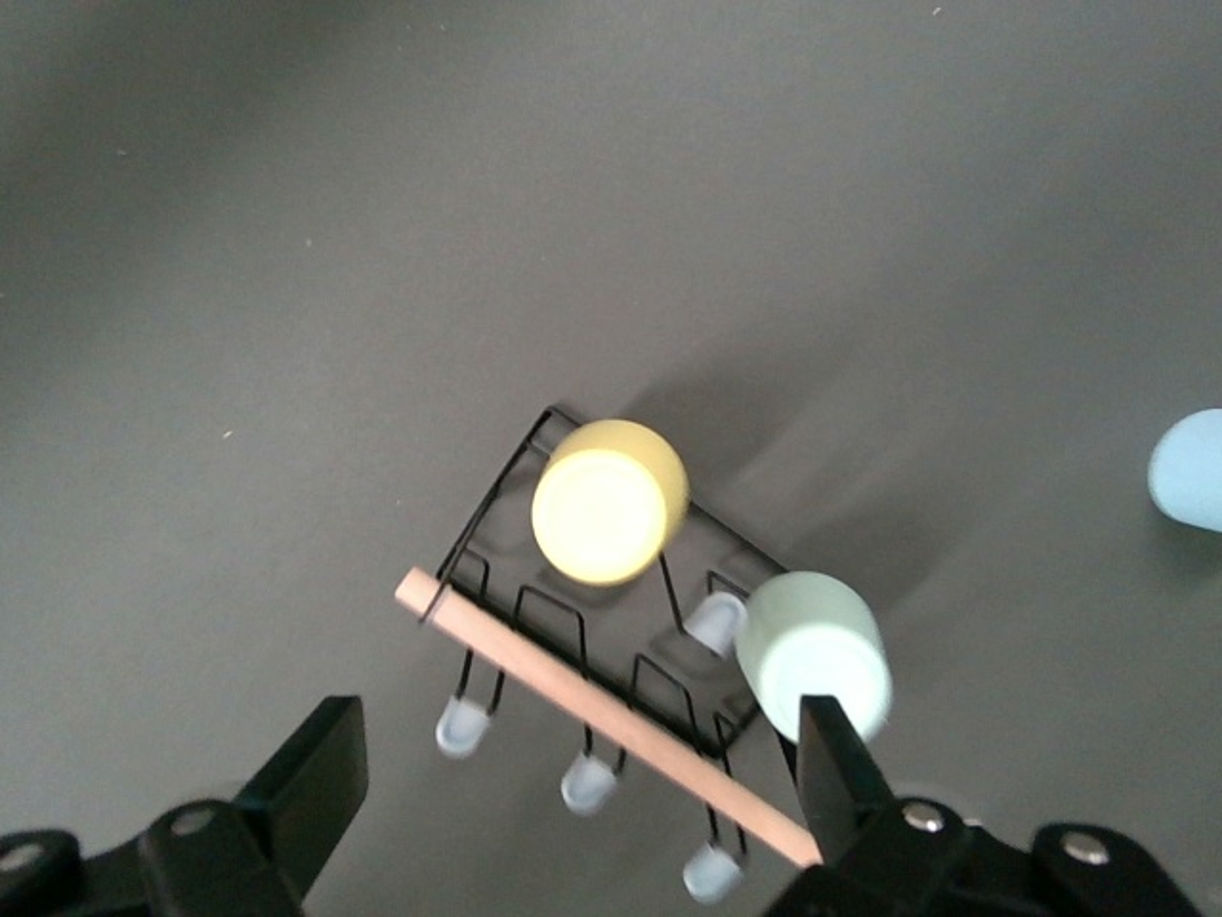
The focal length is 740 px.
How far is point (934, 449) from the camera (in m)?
0.461
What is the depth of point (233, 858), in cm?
9.6
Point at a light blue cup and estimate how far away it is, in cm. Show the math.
Pixel: (1188, 470)
Opposite edges: (1184, 417), (1184, 524)
Size in pixels = 524 - 417 = 107 px
True size ≈ 6.7 cm
Depth = focal length · true size / size in pixels = 740 · 6.7 / 107 = 46.3 cm
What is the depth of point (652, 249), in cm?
43.2
